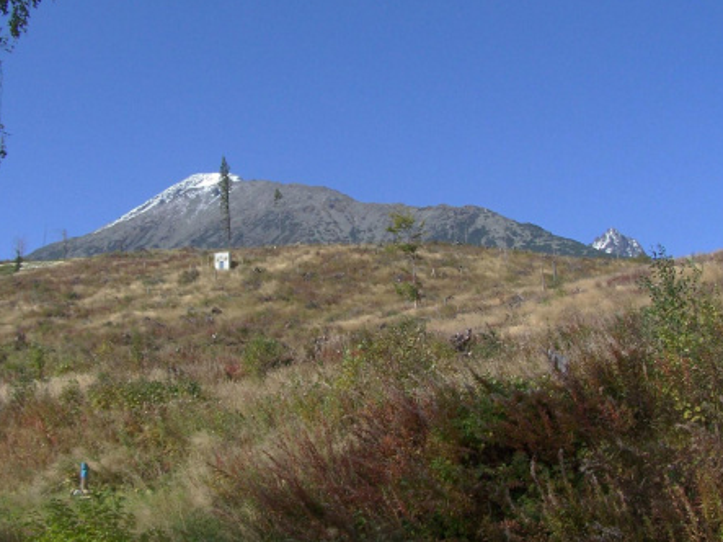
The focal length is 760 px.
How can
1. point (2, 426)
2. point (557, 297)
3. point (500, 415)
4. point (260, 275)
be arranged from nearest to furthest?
point (500, 415) → point (2, 426) → point (557, 297) → point (260, 275)

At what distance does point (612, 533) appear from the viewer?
5.51m

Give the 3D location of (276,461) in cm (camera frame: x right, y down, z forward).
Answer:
(-93, 209, 831)

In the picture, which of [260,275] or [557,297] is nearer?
[557,297]

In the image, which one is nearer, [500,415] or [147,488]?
[500,415]

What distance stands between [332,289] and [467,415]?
1870 inches

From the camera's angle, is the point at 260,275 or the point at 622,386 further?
the point at 260,275

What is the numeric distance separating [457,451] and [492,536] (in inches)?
34.8

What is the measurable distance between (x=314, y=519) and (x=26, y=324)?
45.3 metres

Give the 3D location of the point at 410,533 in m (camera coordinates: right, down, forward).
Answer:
(0.43, 2.31, 6.68)

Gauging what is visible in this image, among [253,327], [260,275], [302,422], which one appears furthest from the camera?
[260,275]

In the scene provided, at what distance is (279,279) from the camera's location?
191 ft

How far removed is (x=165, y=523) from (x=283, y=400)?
3.48 m

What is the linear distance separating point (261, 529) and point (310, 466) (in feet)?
2.67

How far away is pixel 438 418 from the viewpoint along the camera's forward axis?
7267mm

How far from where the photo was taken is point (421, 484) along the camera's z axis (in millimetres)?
6722

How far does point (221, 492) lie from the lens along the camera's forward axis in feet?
28.4

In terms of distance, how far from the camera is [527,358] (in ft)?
31.9

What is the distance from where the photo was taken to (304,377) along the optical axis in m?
12.7

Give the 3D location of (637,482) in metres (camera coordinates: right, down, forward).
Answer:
(2.16, 1.66, 5.98)

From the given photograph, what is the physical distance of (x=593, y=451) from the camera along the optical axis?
630 cm

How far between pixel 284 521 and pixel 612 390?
348cm

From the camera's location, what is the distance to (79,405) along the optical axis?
14.0 metres
